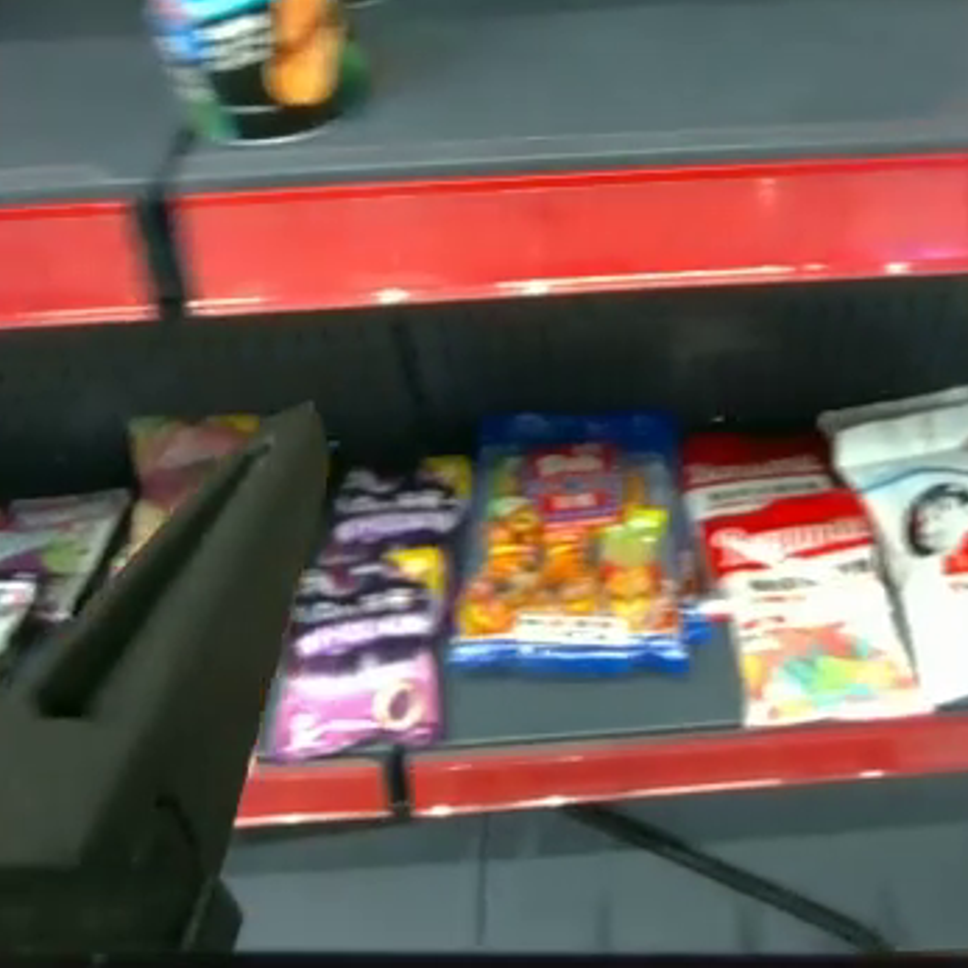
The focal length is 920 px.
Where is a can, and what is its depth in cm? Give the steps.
Position in the image: (246, 18)
Opposite edges: (163, 53), (358, 53)
Size in pixels = 358 - 163 = 195 px
True size ≈ 6.5 cm
Depth = focal length · true size / size in pixels = 920 · 6.5 / 195 = 30.7 cm
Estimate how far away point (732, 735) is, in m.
0.615
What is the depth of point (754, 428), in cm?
81.8
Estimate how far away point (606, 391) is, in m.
0.776
